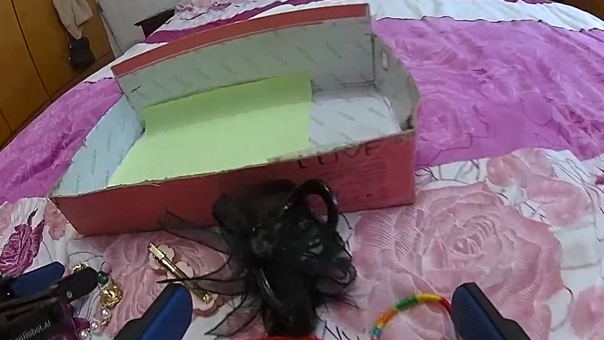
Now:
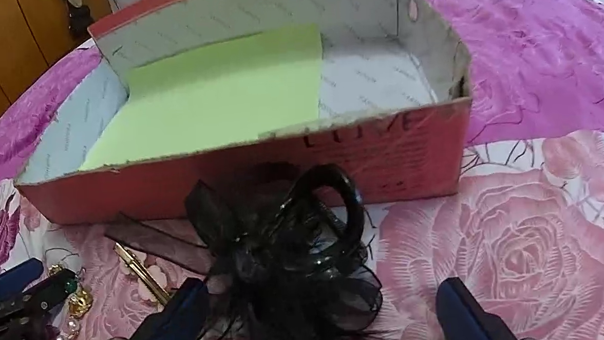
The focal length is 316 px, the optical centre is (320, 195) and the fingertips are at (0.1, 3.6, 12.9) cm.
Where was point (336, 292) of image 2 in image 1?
[321, 268]
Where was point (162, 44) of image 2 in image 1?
[176, 86]
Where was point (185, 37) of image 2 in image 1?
[196, 81]
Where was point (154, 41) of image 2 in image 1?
[169, 83]
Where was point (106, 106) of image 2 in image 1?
[125, 138]
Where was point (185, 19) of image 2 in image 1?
[197, 65]
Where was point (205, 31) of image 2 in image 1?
[214, 76]
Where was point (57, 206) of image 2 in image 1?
[88, 216]
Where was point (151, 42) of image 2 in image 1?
[167, 84]
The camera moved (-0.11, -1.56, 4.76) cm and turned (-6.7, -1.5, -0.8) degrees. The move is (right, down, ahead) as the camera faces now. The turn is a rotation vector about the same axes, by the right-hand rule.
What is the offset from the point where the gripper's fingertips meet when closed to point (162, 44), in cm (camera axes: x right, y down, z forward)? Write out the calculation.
In image 1: (176, 86)
Lens distortion: too large to triangulate
Estimated depth ≈ 23.1 cm
Right of the camera ≈ -14.1 cm
Down from the camera ≈ -13.4 cm
Offset = (right, down, depth) − fingertips = (-14.1, -13.4, 23.1) − (0.1, 3.6, 12.9) = (-14.2, -17.0, 10.2) cm
Between the fingers? no
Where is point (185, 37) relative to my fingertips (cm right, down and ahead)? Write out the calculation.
In image 1: (196, 81)
Lens distortion: too large to triangulate
Estimated depth ≈ 22.8 cm
Right of the camera ≈ -11.6 cm
Down from the camera ≈ -13.5 cm
Offset = (right, down, depth) − fingertips = (-11.6, -13.5, 22.8) − (0.1, 3.6, 12.9) = (-11.7, -17.1, 9.9) cm
Between the fingers? no
